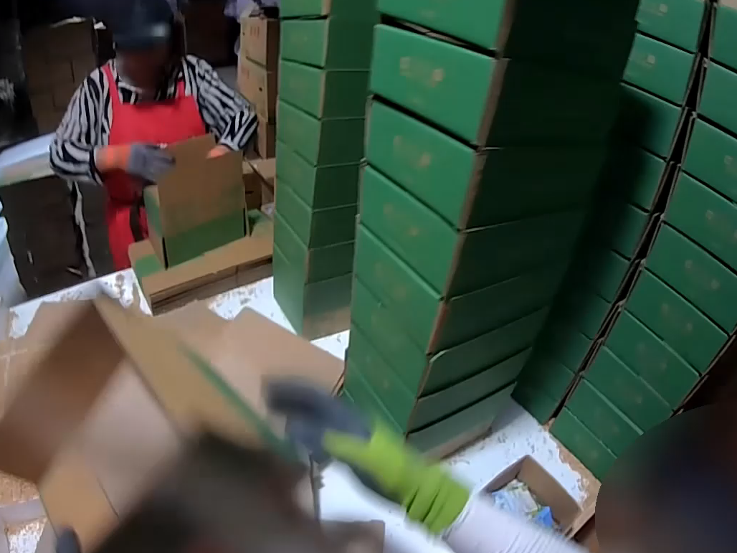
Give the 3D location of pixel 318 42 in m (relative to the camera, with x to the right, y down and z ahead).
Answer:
(-0.074, -0.386, 0.648)

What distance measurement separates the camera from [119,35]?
81.5 cm

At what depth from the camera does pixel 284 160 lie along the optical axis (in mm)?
881

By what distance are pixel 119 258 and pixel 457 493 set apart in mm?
1248

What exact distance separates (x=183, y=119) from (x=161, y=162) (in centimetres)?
16.0

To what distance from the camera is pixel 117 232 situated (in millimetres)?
1167

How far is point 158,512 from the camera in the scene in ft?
0.78

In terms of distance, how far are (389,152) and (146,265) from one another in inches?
36.78

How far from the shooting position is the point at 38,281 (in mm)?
1958

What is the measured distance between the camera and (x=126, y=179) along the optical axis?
110.4 cm

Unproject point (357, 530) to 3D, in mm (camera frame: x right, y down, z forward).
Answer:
(-10, 411, 629)

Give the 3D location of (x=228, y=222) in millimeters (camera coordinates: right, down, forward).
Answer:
(-371, -146, 1128)

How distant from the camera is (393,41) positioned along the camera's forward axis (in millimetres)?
443

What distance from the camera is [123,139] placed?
3.319 feet

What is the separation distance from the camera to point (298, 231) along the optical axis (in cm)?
89.0

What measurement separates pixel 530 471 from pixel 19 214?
2.40 metres
